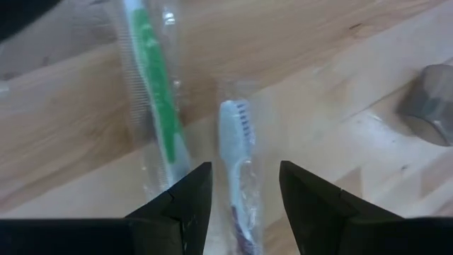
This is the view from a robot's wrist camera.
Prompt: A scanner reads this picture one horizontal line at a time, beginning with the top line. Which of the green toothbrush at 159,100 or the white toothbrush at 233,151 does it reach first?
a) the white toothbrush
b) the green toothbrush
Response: b

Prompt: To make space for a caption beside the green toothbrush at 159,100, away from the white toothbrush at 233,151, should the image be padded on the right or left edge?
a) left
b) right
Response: a

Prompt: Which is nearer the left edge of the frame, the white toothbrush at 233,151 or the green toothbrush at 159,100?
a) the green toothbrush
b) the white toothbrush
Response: a

